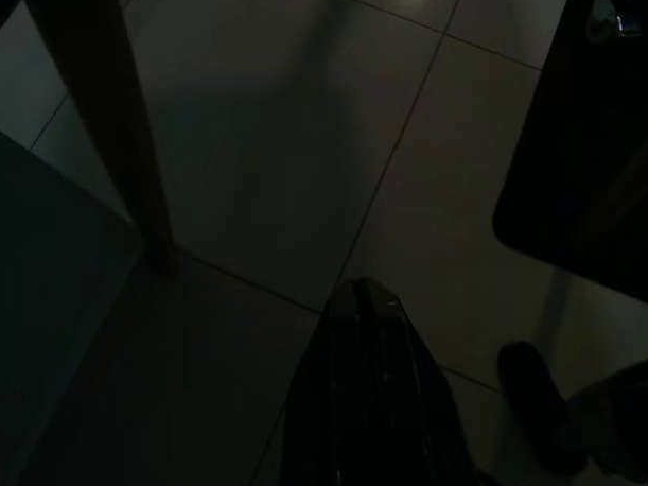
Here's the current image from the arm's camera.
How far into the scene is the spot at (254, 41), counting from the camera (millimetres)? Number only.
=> 812
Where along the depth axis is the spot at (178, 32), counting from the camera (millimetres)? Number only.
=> 811
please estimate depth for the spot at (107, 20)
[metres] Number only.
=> 0.284
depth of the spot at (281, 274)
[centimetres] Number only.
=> 67.8
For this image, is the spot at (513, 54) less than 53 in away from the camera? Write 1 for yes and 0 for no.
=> 1
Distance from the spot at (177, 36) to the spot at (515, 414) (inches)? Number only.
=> 34.8
